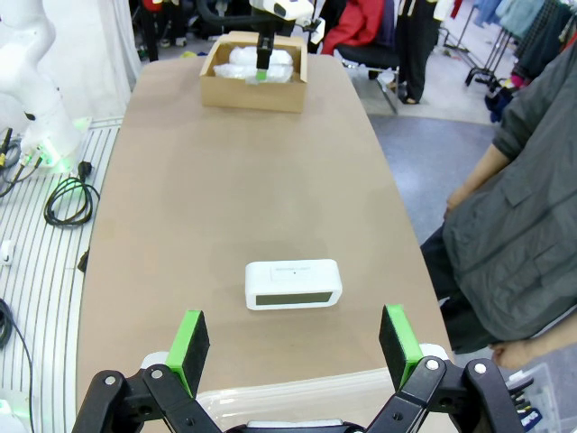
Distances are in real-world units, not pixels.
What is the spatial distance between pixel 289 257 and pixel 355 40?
2111 millimetres

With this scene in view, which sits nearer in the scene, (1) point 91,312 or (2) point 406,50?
(1) point 91,312

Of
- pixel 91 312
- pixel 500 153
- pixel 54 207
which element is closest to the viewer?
pixel 91 312

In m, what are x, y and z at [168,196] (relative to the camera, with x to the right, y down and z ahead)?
(-0.227, -0.051, 0.589)

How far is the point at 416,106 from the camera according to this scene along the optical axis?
96.32 inches

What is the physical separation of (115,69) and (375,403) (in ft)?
6.810

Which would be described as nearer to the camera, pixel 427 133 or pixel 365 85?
pixel 427 133

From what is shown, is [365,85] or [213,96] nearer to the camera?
[213,96]

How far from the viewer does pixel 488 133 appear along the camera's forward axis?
241.5 cm

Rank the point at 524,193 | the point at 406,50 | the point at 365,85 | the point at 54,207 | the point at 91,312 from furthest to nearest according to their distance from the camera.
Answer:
the point at 365,85 > the point at 406,50 > the point at 54,207 > the point at 524,193 > the point at 91,312

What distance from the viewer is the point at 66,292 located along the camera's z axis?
59.1 cm

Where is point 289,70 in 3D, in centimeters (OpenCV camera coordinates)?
(0.1, -36.2, 72.3)

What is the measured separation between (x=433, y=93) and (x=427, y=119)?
0.489 metres

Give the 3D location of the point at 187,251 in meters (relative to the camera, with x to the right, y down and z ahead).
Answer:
(-0.171, 0.046, 0.531)

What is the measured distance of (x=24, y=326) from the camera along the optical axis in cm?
53.1

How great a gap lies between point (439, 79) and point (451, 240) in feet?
9.202

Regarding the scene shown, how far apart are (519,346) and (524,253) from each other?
0.282 metres

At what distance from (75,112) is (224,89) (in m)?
1.592

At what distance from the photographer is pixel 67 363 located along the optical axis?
0.509 m

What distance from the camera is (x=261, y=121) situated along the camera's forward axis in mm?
725

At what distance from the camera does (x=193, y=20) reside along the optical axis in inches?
104.01

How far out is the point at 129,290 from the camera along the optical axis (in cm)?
48.0

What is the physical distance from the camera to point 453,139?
2.278 m
